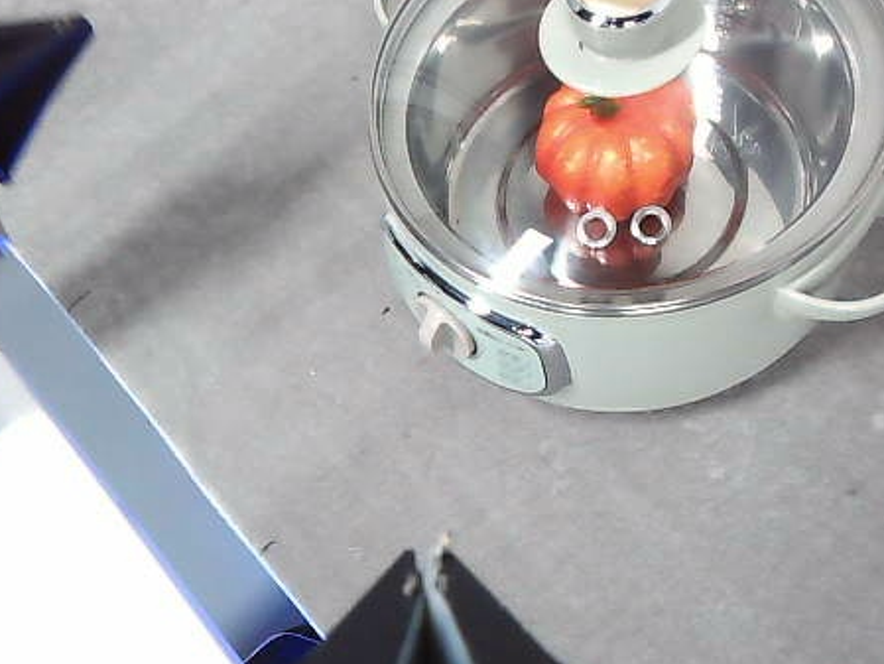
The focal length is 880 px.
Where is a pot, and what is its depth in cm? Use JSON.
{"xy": [678, 351], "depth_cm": 39.9}
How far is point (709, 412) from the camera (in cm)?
48.5
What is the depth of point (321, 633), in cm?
48.3
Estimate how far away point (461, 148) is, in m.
0.515
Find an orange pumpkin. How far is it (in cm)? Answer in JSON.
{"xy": [615, 144], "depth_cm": 42.5}
